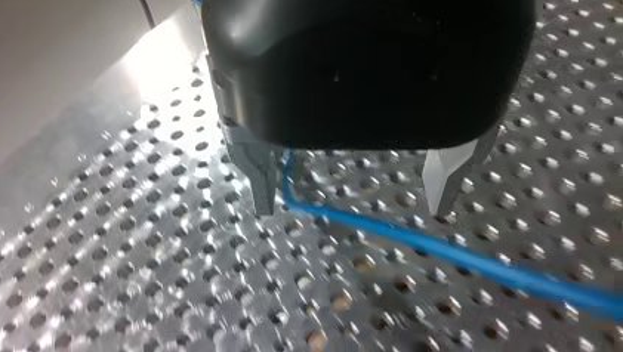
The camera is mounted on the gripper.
Does the point at column 324, row 332 sit beyond the 8.6cm mark from the camera? Return a boolean.
Answer: True
Does the point at column 178, row 229 sit beyond the 10cm mark from the camera? Return a boolean.
Answer: True
Does the point at column 564, row 302 sit beyond the 7.9cm mark from the camera? Return a boolean.
Answer: True
Does the point at column 179, row 117 sit beyond the 50cm mark from the camera? Return a boolean.
Answer: False
Does the point at column 478, row 277 sit beyond the 39cm mark from the camera? Return a boolean.
Answer: False
Does the point at column 543, row 55 sit beyond the 37cm mark from the camera? Return a boolean.
Answer: False
Depth to the point at column 216, row 207, please.
Answer: ~24cm
what is distance between the point at column 324, row 332 and the point at column 216, row 207
Answer: ~9cm
